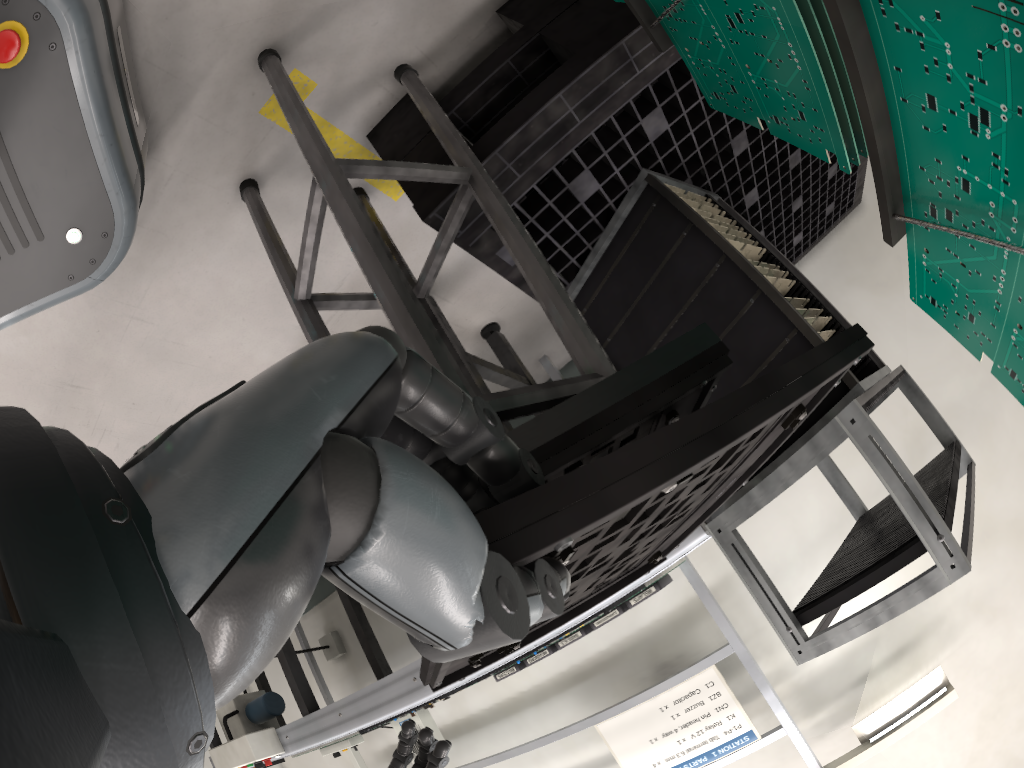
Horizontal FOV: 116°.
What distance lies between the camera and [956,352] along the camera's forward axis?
3.704ft

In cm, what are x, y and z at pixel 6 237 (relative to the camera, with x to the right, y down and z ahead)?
(-55.4, -16.1, 33.6)

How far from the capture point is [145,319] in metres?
0.79

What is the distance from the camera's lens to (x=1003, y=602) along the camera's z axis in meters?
0.89

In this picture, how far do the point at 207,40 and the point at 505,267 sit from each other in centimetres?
59.0

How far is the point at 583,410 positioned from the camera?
309mm

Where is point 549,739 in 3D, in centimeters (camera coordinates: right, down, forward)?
(12.4, 117.2, 137.4)

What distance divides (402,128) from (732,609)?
1.54 meters

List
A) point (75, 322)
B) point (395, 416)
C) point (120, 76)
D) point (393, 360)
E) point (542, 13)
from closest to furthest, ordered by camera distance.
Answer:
point (393, 360)
point (395, 416)
point (120, 76)
point (542, 13)
point (75, 322)

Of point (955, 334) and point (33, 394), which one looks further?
point (33, 394)

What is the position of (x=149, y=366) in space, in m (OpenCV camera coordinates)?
(-0.760, -0.037, 0.868)

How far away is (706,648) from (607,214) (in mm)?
1323

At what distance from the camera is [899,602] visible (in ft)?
1.48

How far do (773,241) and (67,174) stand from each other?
150.7cm

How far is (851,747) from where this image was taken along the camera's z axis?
1028mm

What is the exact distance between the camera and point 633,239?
81.6 cm

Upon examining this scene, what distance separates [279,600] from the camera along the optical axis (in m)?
0.06

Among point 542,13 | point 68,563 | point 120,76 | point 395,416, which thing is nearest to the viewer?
point 68,563

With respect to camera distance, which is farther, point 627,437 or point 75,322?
point 75,322

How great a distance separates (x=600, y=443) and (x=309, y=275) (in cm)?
39.9

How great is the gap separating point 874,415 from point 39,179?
1.86 metres

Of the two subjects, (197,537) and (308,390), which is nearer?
(197,537)

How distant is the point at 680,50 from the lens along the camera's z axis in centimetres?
34.6
